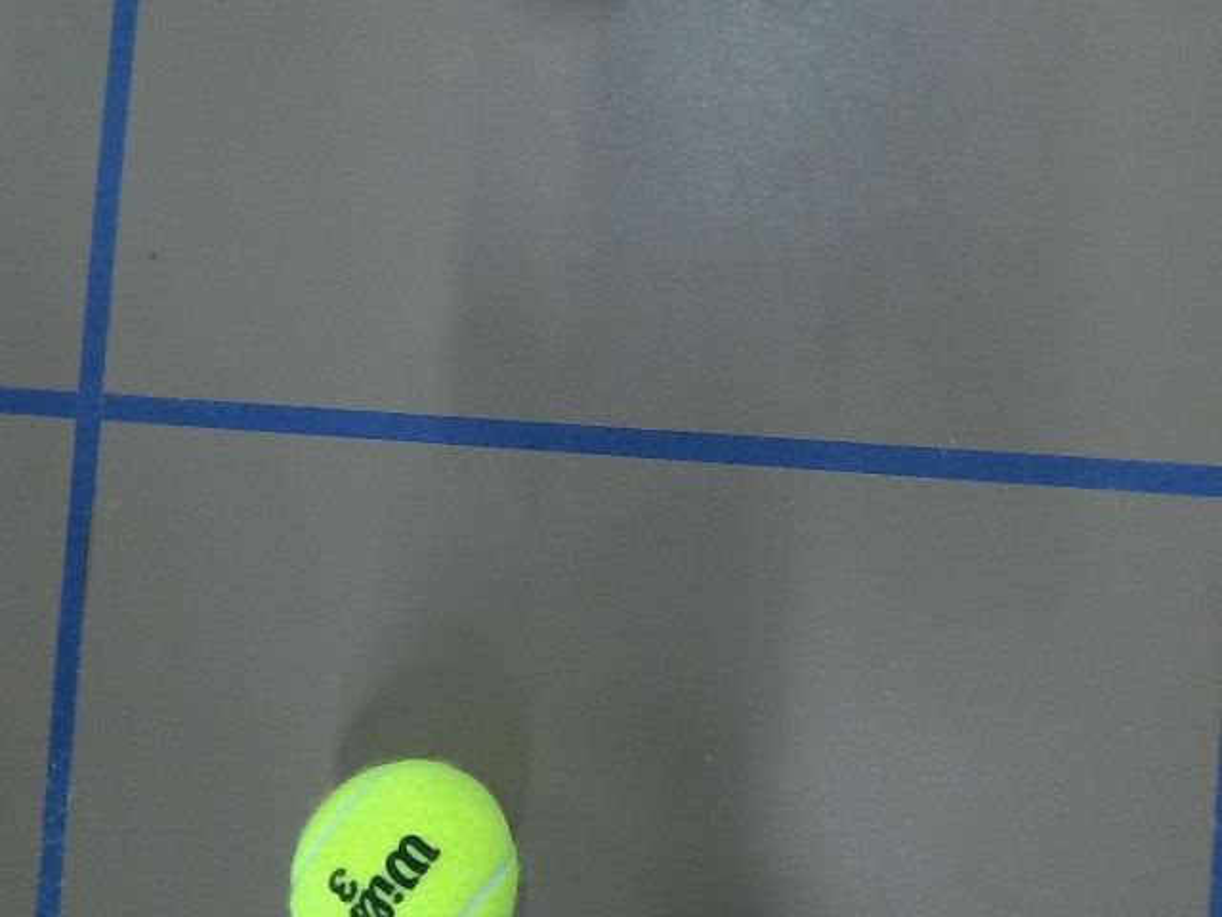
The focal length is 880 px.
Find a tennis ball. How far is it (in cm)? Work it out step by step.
Pixel: (409, 841)
Opposite edges: (300, 838), (510, 838)
Size in the image = 510 - 300 = 210 px
Actual size ≈ 6.3 cm
Distance = focal length · actual size / size in the image = 880 · 6.3 / 210 = 26.4 cm
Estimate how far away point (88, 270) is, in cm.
33.1
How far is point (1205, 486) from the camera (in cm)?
28.4
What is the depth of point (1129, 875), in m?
0.28
